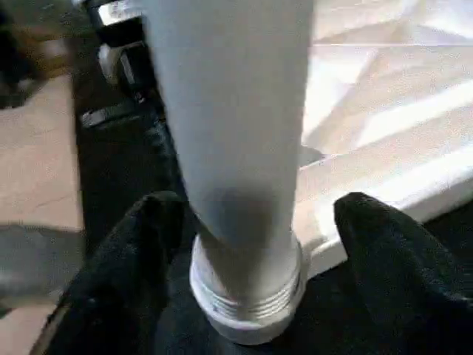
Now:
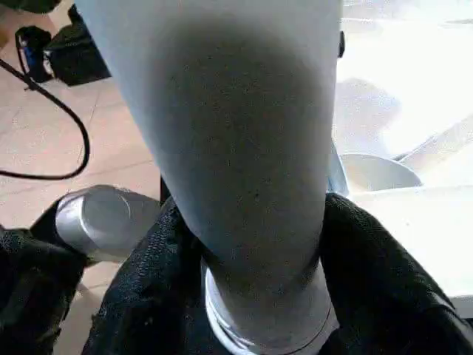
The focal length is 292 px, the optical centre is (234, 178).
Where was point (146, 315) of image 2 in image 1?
on the gripper
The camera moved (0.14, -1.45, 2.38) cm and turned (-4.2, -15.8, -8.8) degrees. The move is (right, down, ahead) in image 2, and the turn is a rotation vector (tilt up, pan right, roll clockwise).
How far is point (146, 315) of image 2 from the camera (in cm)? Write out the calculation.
Match in image 1: it moves with the camera, so can't triangulate
Depth by eye ~ 6.1 cm
